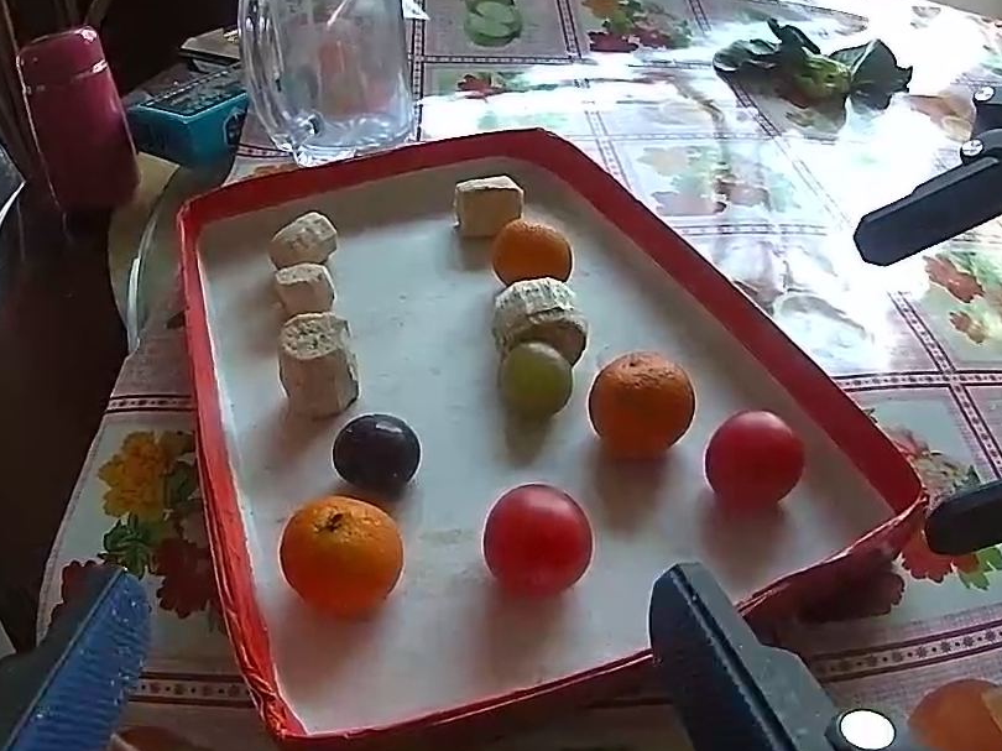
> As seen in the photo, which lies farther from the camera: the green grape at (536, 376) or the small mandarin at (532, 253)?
The small mandarin
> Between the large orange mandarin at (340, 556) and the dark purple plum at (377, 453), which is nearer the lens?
The large orange mandarin
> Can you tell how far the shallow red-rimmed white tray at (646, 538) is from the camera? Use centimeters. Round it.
23 cm
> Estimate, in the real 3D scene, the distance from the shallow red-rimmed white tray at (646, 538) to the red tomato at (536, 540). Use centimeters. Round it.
5 cm
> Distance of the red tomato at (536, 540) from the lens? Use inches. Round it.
8 in
